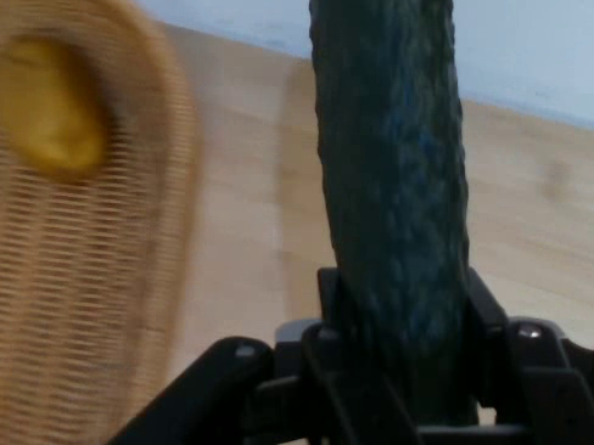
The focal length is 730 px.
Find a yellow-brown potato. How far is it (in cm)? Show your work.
Position in the image: (51, 118)
Opposite edges: (14, 41), (87, 178)
Span in pixels = sqrt((87 - 14)^2 + (178 - 41)^2) = 155 px
Physical span ≈ 8.7 cm
Depth = focal length * physical span / span in pixels = 730 * 8.7 / 155 = 41.0 cm
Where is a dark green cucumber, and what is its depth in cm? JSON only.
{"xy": [392, 172], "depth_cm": 14.4}
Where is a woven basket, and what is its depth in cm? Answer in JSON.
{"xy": [135, 292], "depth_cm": 41.7}
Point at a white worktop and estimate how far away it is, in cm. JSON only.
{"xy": [556, 0], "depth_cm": 44.1}
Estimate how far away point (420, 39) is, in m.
0.145
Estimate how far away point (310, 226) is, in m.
0.415
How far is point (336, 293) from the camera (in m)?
0.152
